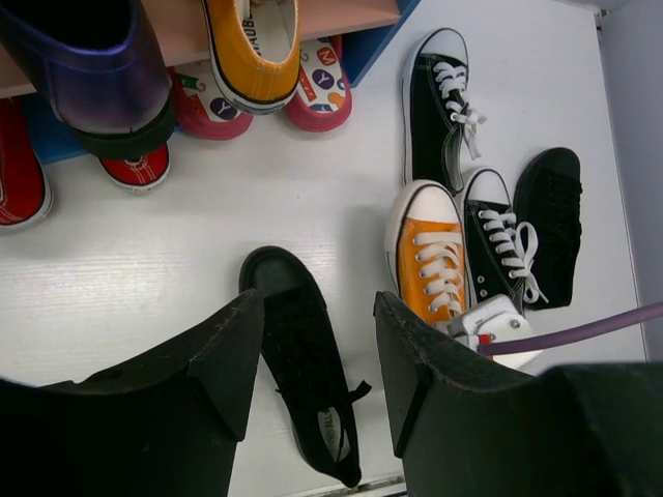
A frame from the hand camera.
[request] To crop the orange shoe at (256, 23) out of this picture while leaving the black canvas sneaker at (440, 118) in, which edge, right or left, should the crop come from?
A: left B: right
[reply] A: left
[request] Pulled directly away from the camera, would the orange shoe lead the way ahead of the black canvas sneaker?
A: yes B: no
[reply] B: no
[request] If the black canvas sneaker were moved to the opposite side of the gripper, would it then be to the left of the gripper from the camera's view?
A: yes B: no
[reply] A: yes
